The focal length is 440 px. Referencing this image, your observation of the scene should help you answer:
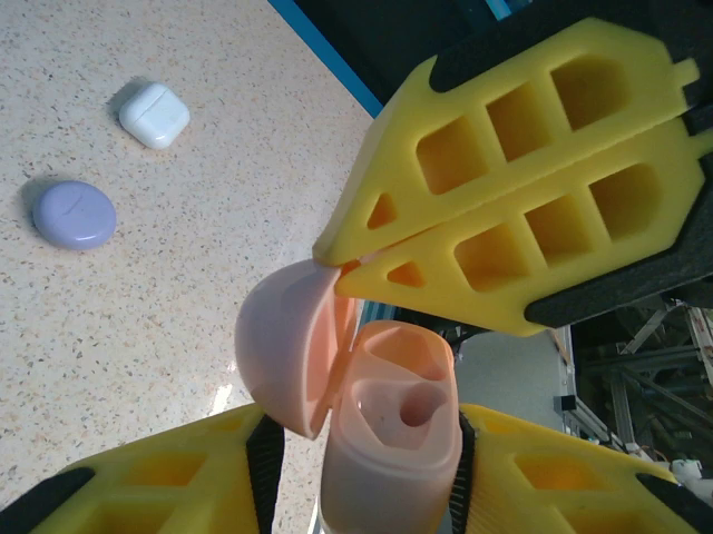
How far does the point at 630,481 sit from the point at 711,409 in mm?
4054

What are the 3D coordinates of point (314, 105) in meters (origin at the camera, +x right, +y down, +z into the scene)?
(-0.053, -0.206, 0.553)

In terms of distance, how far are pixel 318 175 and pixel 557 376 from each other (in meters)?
0.66

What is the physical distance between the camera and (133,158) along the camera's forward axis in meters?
0.35

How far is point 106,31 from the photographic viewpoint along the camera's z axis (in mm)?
370

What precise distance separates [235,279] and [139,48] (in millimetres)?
227

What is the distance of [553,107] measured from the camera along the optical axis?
6.8 cm

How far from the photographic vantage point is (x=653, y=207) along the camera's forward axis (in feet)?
0.23

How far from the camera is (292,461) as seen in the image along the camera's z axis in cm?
37.5

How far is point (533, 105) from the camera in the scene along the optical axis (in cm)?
6.9

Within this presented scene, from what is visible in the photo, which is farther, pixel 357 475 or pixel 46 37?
pixel 46 37

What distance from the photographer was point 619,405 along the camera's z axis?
3218mm

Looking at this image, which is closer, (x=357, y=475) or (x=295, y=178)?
(x=357, y=475)

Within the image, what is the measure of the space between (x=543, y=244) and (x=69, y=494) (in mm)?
84

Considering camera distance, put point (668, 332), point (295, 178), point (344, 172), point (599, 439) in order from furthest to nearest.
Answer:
1. point (668, 332)
2. point (599, 439)
3. point (344, 172)
4. point (295, 178)

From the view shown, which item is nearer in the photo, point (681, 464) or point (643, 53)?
point (643, 53)

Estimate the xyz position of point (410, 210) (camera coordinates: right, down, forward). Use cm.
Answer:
(0.9, -0.9, 7.3)

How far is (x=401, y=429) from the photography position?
0.235 feet

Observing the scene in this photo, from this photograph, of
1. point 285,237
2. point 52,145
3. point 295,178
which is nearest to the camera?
point 52,145

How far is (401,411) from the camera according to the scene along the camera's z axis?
7.5cm

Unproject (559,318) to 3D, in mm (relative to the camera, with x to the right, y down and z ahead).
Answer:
(35, 9, 73)

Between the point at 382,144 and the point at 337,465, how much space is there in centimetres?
5.2

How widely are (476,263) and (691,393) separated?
402.9cm
